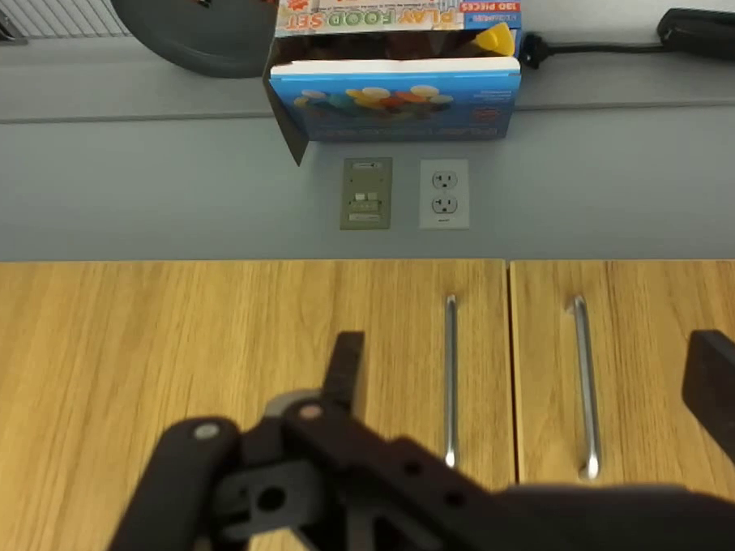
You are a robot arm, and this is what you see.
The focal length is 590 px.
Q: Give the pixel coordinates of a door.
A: <696, 301>
